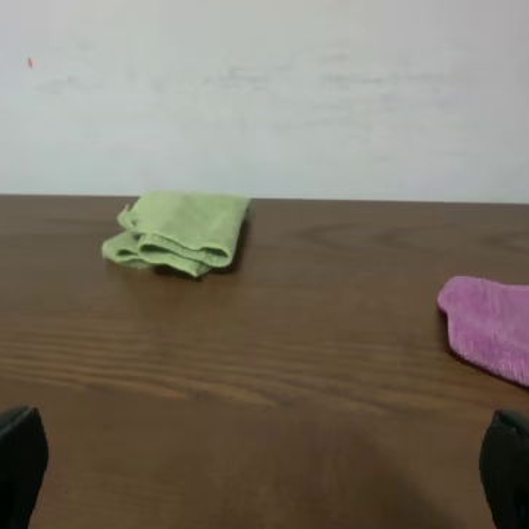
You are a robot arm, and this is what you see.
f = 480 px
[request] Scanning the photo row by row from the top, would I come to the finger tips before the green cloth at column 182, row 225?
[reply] no
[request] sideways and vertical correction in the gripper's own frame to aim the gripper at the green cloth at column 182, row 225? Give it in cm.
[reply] 7.7 cm left, 10.4 cm down
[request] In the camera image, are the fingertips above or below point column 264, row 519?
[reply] above
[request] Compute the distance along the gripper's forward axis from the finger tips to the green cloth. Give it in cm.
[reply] roughly 38.1 cm
